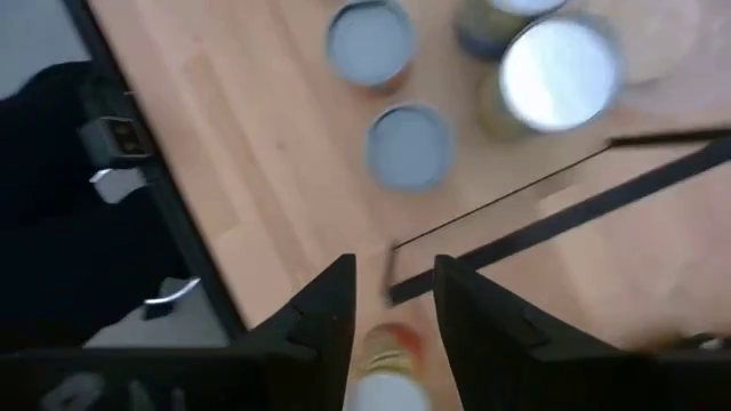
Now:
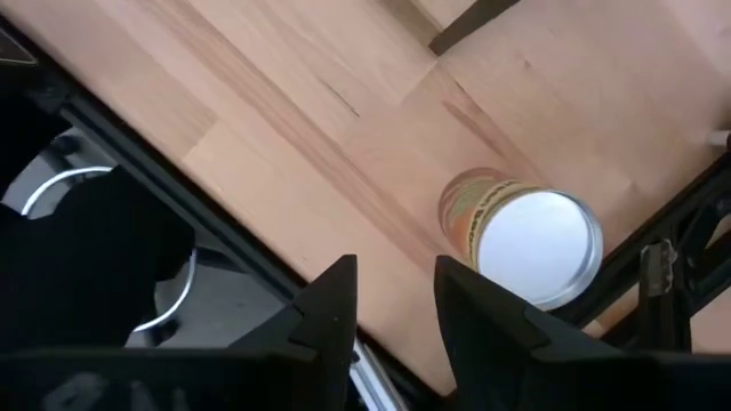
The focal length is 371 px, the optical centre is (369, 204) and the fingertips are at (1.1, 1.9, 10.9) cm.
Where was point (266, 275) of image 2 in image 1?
[224, 321]
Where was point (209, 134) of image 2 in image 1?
[235, 230]
